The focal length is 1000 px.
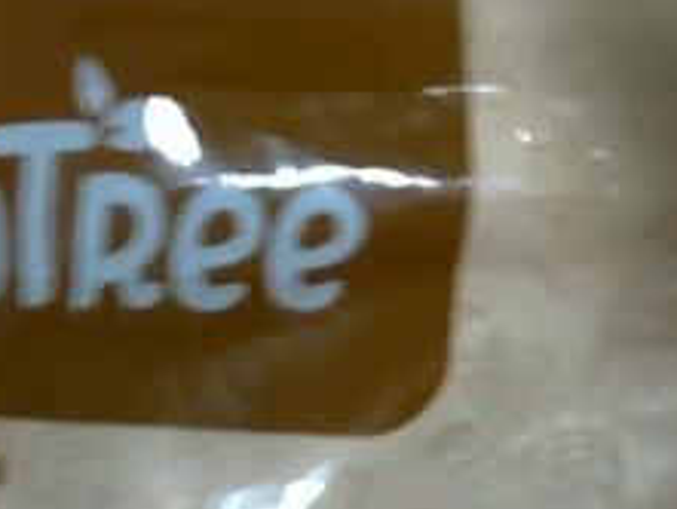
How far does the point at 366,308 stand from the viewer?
0.313 feet

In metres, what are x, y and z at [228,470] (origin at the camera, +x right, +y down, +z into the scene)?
(-0.010, 0.021, 0.096)

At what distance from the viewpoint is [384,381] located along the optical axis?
94mm

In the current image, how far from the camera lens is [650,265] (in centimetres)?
8.9

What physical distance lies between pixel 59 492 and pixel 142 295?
21mm

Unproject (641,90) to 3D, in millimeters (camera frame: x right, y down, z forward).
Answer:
(29, -15, 93)

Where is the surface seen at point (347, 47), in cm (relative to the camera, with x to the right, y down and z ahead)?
(0.1, -2.0, 10.2)

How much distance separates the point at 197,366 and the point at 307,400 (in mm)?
12

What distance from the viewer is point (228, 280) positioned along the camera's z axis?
3.90 inches

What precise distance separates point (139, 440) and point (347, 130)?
3.7 cm

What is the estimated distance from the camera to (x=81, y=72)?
106 millimetres

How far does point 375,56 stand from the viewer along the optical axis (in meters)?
0.101

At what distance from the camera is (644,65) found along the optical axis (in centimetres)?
9.3

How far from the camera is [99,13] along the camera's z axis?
0.350 ft

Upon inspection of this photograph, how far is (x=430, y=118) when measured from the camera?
98 mm

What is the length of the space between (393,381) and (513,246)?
0.67 inches

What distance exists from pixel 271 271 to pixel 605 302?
3.2 cm
